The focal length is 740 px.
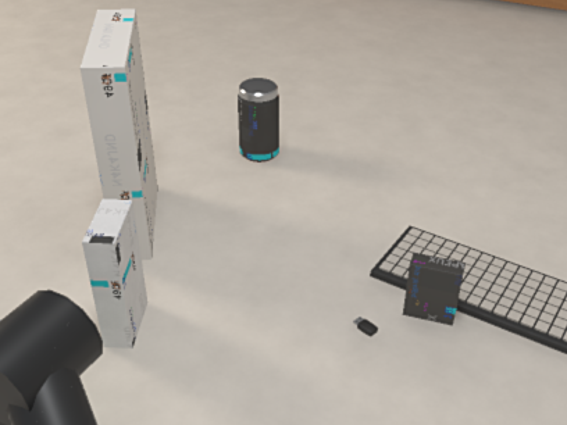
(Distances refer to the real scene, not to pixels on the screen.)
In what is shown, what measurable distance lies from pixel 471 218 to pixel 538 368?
32.3 cm

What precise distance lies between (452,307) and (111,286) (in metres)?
0.429

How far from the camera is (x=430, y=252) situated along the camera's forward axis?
1076 mm

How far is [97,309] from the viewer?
0.906 m

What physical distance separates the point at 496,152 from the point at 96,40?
732 millimetres

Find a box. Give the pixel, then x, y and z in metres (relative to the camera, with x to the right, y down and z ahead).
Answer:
(432,288), at (0.193, 0.098, 0.948)

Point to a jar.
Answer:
[259, 120]

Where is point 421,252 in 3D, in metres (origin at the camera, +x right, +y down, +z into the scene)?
(0.203, 0.058, 1.081)

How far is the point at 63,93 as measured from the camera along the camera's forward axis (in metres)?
1.508

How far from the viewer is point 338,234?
1.139m

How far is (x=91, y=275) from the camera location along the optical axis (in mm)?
875

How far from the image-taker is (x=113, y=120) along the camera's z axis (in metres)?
0.954

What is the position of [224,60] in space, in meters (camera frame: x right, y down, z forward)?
(-0.126, -0.328, 1.646)

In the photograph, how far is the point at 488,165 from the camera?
1.303 metres

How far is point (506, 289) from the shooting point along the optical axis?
1013mm

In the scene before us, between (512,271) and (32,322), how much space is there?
0.736 meters
